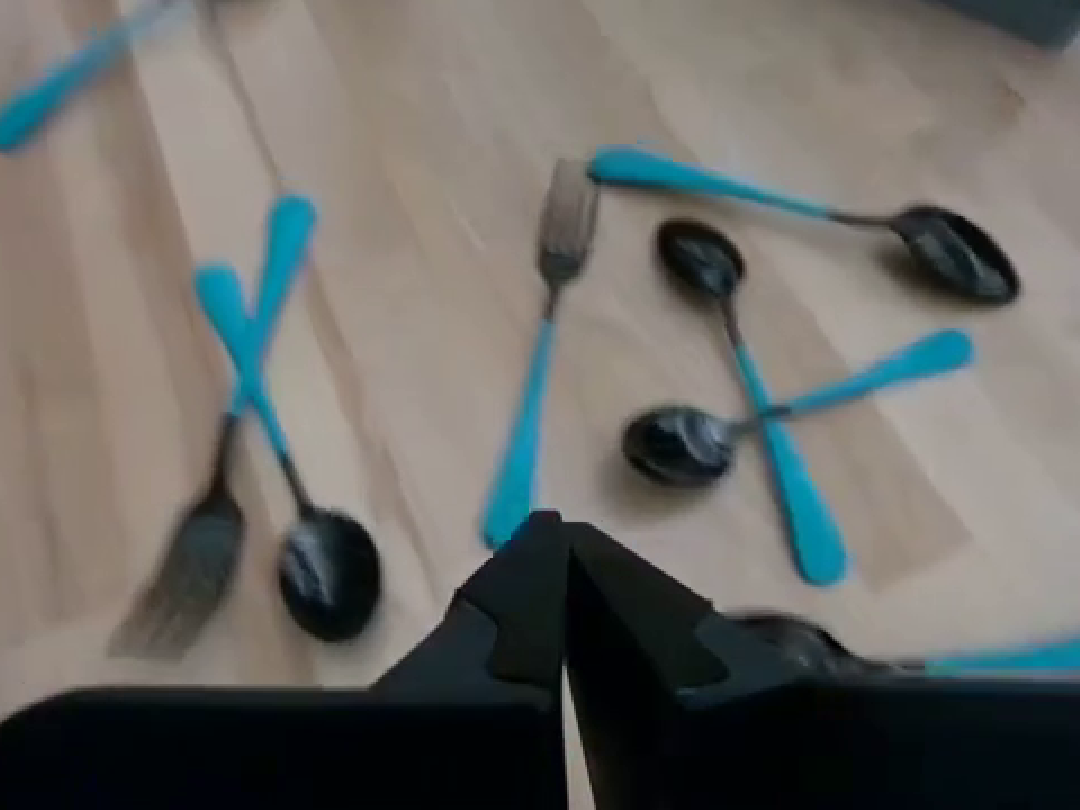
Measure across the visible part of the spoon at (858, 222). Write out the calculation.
Real size: about 18.3 cm
Endpoints: (619, 146), (1016, 273)
Size in pixels = sqrt((1016 - 619)^2 + (273 - 146)^2) = 417 px
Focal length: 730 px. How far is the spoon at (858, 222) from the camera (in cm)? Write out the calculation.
Distance = focal length * real size / size in pixels = 730 * 18.3 / 417 = 32.0 cm
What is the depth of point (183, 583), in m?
0.244
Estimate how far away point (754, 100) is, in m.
0.368
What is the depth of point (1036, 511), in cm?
27.3
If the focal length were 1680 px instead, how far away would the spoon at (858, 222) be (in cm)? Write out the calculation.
Distance = focal length * real size / size in pixels = 1680 * 18.3 / 417 = 73.7 cm
